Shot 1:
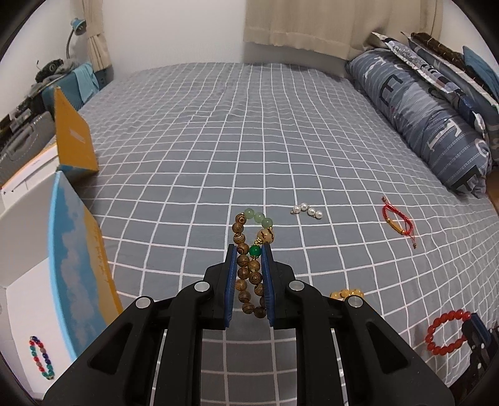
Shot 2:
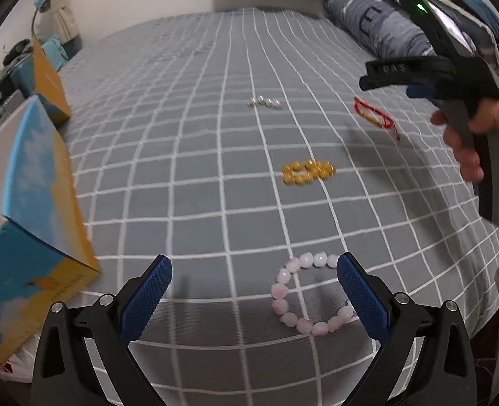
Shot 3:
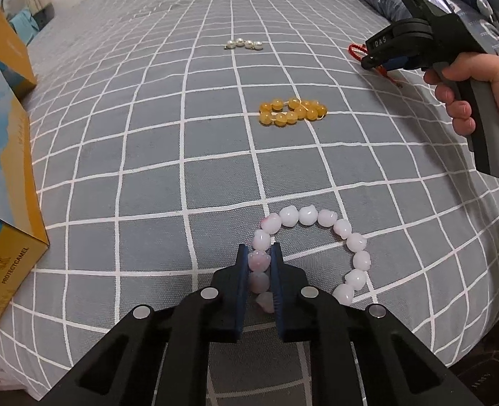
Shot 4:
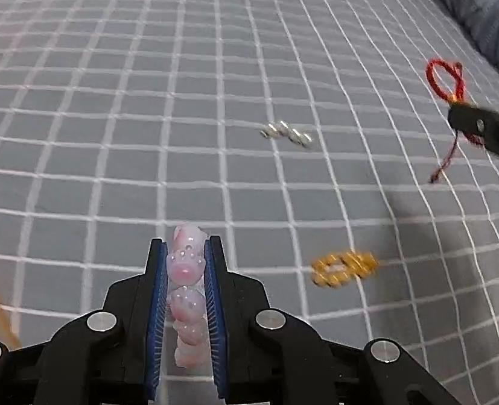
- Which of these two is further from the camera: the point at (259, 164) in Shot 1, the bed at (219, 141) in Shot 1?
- the bed at (219, 141) in Shot 1
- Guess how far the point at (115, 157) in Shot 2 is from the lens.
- 8.5 inches
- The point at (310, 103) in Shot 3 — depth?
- 6.6 inches
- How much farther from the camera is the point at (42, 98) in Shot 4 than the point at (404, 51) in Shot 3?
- 7.1 inches
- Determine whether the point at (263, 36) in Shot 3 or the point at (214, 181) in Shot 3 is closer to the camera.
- the point at (214, 181) in Shot 3
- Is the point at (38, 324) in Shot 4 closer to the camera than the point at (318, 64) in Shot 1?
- yes
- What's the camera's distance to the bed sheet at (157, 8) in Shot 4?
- 17.7 inches
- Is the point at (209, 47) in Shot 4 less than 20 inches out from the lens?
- yes
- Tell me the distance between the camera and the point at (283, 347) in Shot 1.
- 6.2 inches
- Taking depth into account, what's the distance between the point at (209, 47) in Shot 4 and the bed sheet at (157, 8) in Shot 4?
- 4.7 inches
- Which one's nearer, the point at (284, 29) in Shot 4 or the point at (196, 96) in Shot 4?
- the point at (196, 96) in Shot 4
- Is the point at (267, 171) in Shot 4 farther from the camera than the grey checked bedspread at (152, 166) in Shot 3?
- yes
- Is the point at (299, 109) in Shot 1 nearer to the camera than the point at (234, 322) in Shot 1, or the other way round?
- the point at (234, 322) in Shot 1
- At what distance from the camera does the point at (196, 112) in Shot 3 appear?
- 6.4 inches
